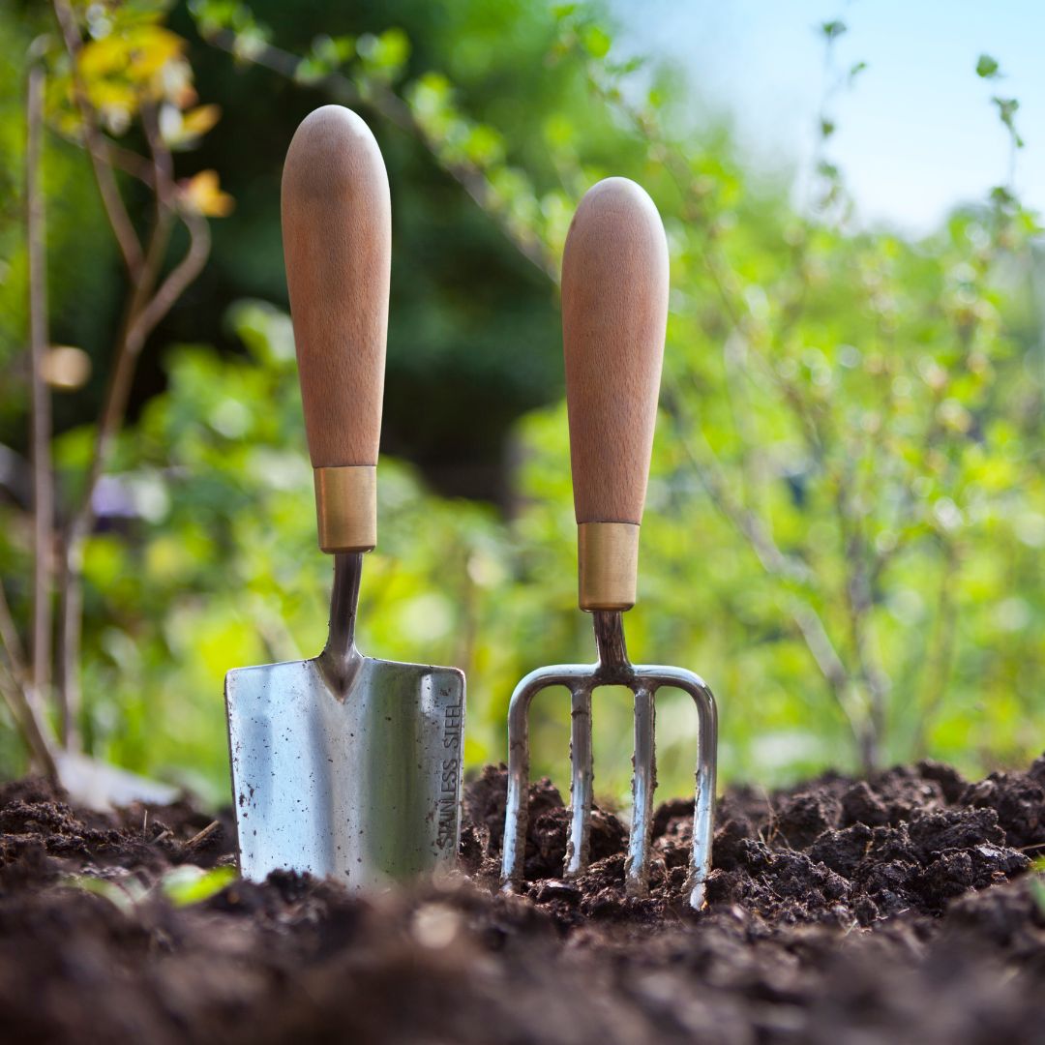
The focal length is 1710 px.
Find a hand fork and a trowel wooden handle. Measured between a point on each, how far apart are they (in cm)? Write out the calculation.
Hand fork: pixel (612, 522), depth ≈ 54.5 cm
Trowel wooden handle: pixel (339, 313), depth ≈ 55.1 cm
Offset in the image plane ≈ 11.1 cm
Depth offset = 55.1 − 54.5 = 0.6 cm
Total distance = √(offset in the image plane² + depth offset²) = √(11.1² + 0.6²) = 11.1 cm
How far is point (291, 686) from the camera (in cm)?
57.4
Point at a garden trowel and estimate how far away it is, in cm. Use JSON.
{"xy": [344, 706], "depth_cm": 57.2}
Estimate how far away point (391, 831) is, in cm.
55.3
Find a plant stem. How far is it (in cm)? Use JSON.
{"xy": [41, 387], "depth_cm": 84.4}
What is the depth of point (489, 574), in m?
1.18
